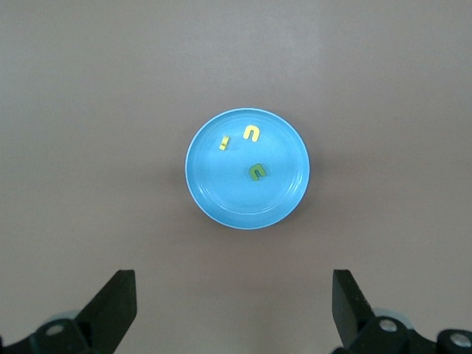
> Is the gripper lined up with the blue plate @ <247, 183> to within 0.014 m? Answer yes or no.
no
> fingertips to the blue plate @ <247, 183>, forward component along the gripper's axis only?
approx. 38.9 cm
